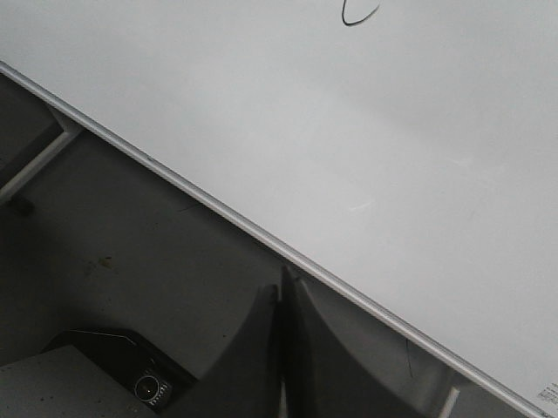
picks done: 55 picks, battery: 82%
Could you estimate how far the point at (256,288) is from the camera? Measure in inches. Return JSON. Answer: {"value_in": 40.8}
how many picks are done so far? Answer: 55 picks
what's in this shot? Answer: A pale tabletop seen at an angle over a dark floor, with a dark gripper-like shape at the bottom and a black and grey object in the lower left.
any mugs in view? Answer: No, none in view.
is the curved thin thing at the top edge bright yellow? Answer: No, it's black.
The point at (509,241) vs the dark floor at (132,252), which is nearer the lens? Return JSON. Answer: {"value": "point at (509,241)"}
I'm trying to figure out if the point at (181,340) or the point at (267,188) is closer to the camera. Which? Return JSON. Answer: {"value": "point at (267,188)"}
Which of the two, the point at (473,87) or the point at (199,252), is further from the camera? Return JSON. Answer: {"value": "point at (199,252)"}
